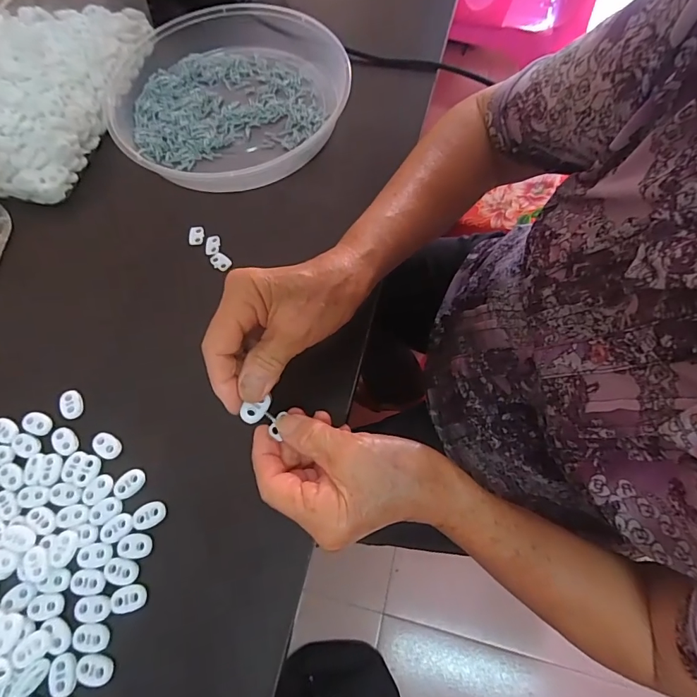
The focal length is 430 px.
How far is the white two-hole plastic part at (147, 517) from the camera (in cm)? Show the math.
Edges: (132, 515), (165, 515)
Physical size ≈ 2.3 cm
Size in pixels = 165 − 132 = 33 px
Depth = focal length × physical size ÷ size in pixels = 430 × 2.3 ÷ 33 = 30.0 cm
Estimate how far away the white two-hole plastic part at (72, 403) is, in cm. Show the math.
Edges: (71, 389), (71, 420)
Physical size ≈ 2.3 cm
Size in pixels = 420 − 389 = 31 px
Depth = focal length × physical size ÷ size in pixels = 430 × 2.3 ÷ 31 = 31.9 cm
